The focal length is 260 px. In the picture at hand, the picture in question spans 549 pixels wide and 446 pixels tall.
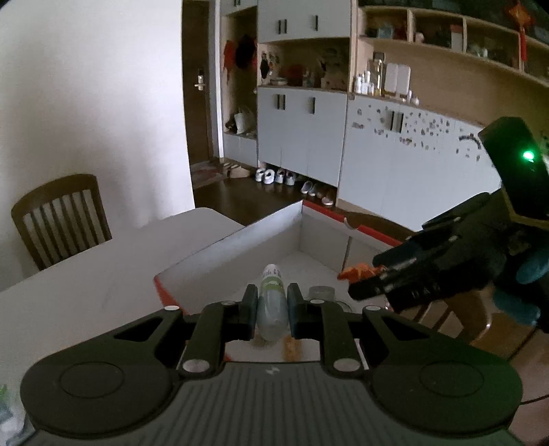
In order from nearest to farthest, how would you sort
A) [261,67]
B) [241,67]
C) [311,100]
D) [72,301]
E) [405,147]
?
[72,301]
[405,147]
[311,100]
[261,67]
[241,67]

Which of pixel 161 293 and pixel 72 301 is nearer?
pixel 161 293

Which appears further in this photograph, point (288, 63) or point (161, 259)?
point (288, 63)

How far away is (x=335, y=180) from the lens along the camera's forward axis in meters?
2.076

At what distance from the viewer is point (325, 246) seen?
435mm

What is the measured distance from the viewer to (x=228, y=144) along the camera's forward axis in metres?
2.962

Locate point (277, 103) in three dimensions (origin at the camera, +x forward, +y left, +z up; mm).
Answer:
(2194, -64, 1161)

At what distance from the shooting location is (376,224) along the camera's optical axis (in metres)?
0.544

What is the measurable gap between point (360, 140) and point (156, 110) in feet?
4.650

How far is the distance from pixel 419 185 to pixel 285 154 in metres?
1.280

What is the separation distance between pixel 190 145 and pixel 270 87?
1.300 metres

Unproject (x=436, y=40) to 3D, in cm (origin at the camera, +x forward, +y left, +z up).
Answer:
(112.4, -114.2, 129.5)

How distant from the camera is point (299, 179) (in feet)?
8.329

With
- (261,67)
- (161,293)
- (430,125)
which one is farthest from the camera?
(261,67)

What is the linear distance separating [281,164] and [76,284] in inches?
89.03

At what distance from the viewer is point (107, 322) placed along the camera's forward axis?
327 millimetres

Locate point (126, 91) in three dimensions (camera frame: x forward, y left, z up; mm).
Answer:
(878, 637, 603)

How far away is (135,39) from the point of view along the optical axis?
77.8 centimetres

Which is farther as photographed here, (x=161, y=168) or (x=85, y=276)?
(x=161, y=168)

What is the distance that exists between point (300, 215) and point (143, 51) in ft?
3.478

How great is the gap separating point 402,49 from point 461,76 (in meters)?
0.501

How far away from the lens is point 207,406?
0.044m

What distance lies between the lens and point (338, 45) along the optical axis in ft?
5.857
